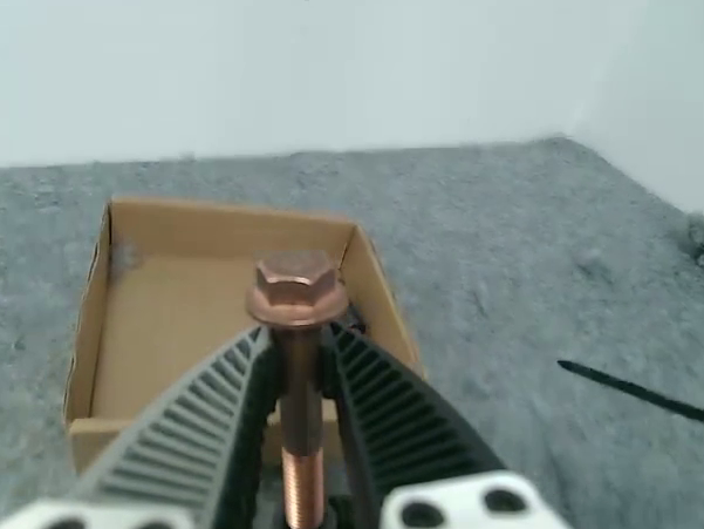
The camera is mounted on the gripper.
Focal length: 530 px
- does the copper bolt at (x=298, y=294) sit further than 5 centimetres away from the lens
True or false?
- true
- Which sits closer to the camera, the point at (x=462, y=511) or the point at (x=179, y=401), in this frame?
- the point at (x=462, y=511)
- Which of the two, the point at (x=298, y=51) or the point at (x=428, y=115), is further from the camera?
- the point at (x=428, y=115)
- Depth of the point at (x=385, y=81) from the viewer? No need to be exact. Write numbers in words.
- sixty centimetres
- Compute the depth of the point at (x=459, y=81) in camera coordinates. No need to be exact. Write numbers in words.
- sixty-five centimetres
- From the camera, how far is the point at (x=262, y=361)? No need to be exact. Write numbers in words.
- eleven centimetres
